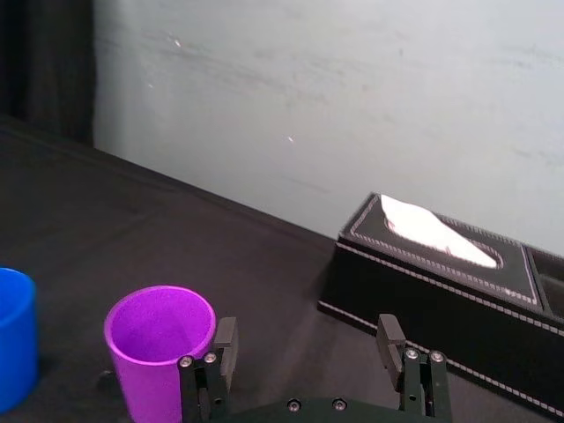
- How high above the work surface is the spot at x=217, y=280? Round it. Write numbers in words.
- Zero centimetres.
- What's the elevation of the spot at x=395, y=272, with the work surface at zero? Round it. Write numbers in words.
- Eight centimetres.
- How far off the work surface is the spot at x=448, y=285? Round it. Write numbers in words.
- Nine centimetres.
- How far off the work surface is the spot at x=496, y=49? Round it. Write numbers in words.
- Twenty-eight centimetres.
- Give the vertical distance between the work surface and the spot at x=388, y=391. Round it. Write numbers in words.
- Zero centimetres.
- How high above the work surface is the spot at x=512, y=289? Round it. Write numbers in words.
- Ten centimetres.
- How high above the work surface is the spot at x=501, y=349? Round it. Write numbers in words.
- Five centimetres.
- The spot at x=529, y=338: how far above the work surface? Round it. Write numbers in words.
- Seven centimetres.
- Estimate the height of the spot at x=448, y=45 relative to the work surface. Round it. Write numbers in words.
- Twenty-seven centimetres.
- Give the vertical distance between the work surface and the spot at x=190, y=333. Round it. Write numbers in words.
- Five centimetres.
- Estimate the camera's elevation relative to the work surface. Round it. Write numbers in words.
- Twenty-five centimetres.
